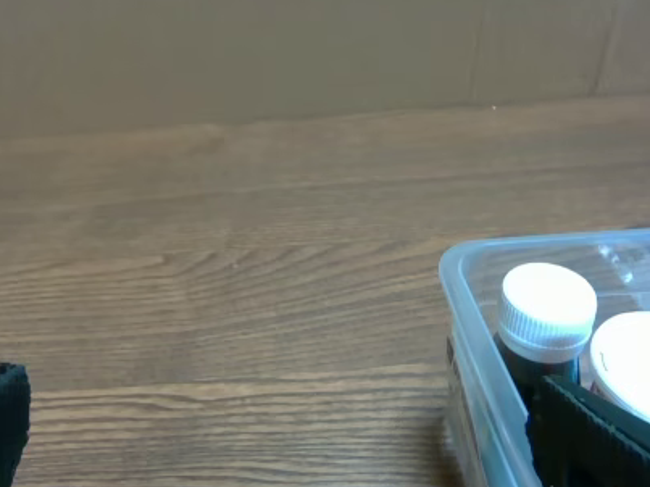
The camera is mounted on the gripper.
the depth at the bottle caps at (549,310) in m? Return JSON. Answer: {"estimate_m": 0.170}
lateral delta fingertips to the bottle caps at (549,310)
In m, please. Return JSON. Count right as positive. Answer: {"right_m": 0.089}
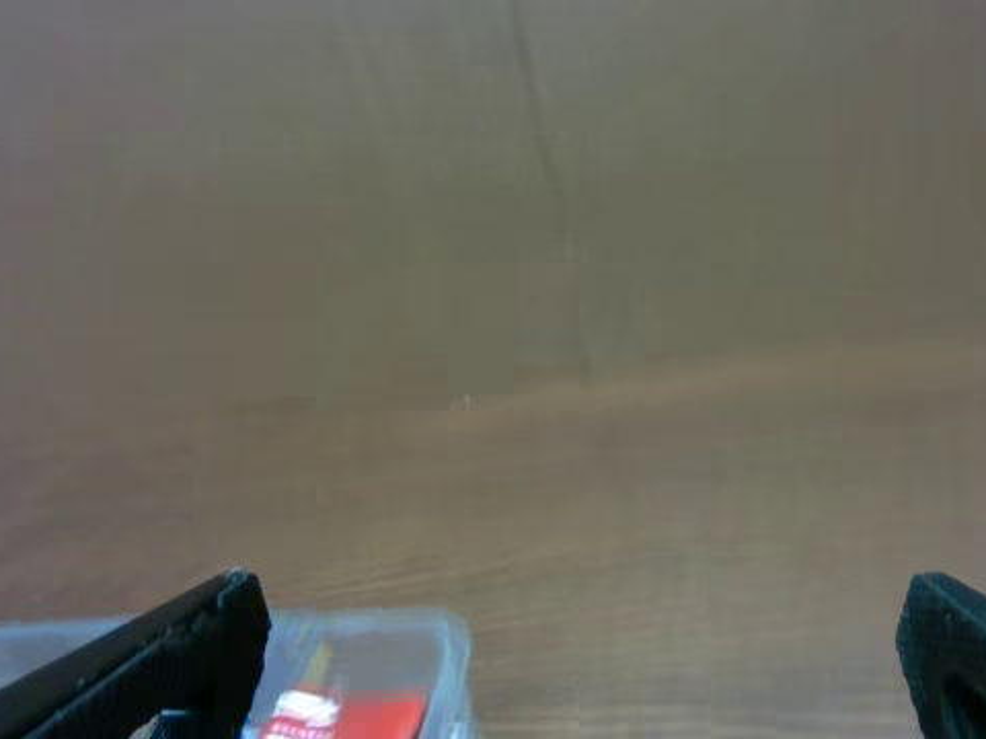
the depth at the red box at (344,705) in m? Return JSON. Answer: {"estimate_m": 0.278}
lateral delta fingertips to the red box at (344,705)
In m, please. Return JSON. Use signs: + is right. Answer: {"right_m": -0.097}
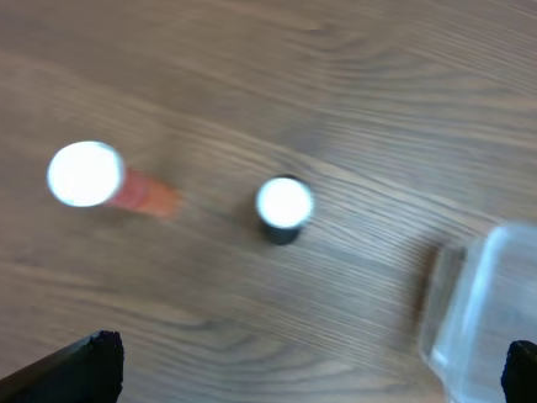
the depth at the orange bottle at (120,189) in m? Return JSON. Answer: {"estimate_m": 0.216}
lateral delta fingertips to the small black bottle at (283,210)
In m, please. Return JSON. Positive means right. Answer: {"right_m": -0.016}
